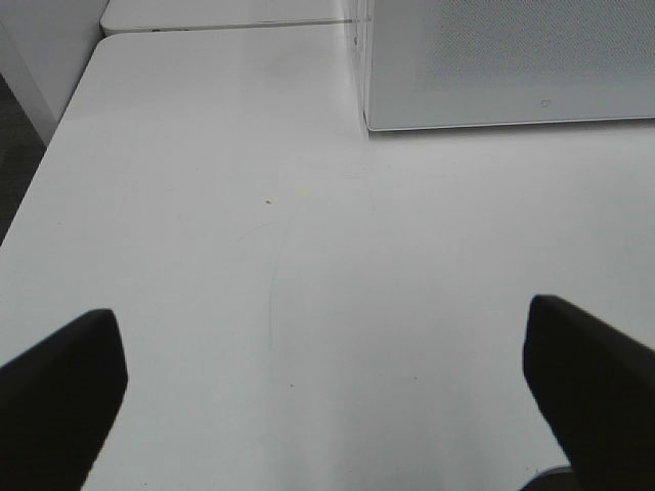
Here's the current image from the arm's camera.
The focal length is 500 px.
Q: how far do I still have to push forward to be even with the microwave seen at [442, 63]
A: approx. 39.9 centimeters
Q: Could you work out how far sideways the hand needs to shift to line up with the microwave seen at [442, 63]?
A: right 11.7 centimeters
